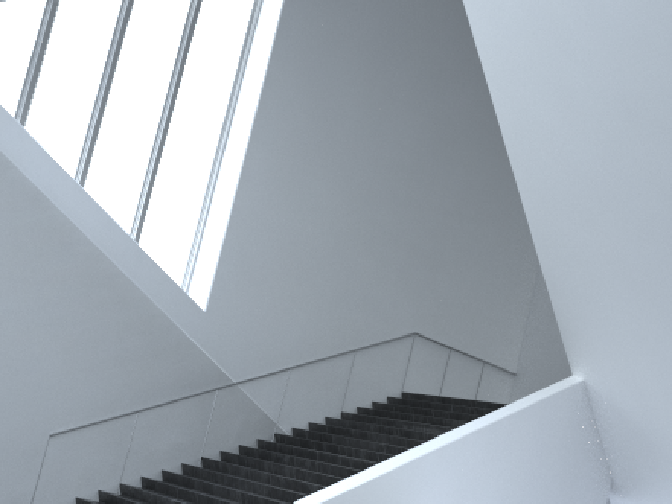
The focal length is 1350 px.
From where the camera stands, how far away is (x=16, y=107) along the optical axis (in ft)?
61.6

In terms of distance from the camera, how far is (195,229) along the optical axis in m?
21.5

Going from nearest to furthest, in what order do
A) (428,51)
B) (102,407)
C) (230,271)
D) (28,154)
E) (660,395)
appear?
(660,395) → (28,154) → (102,407) → (230,271) → (428,51)

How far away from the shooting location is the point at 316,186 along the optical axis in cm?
2269

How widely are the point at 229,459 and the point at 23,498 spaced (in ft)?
12.2

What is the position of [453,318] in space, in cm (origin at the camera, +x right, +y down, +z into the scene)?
(218, 126, 2572)

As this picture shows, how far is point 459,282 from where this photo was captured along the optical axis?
25798 millimetres

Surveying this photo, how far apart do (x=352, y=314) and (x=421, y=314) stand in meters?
1.90

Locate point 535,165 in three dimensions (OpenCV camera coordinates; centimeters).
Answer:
(226, -99, 1580)

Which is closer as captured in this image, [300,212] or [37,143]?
[37,143]

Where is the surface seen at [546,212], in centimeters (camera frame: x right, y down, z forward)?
(245, -46, 1626)

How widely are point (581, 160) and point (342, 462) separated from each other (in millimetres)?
6889

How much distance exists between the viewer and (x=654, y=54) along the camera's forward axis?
1272 cm

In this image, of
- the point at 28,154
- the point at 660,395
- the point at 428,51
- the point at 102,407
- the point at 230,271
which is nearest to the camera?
the point at 660,395

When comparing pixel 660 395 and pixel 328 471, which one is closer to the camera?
pixel 660 395

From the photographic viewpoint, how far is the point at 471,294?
26.1 meters

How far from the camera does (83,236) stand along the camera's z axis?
19.1 m

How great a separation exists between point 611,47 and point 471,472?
526 centimetres

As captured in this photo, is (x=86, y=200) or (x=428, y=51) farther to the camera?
(x=428, y=51)

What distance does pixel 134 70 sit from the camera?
20400mm

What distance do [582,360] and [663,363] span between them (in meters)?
1.85

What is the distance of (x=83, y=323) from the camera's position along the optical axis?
62.9 feet

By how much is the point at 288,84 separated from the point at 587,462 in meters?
7.76
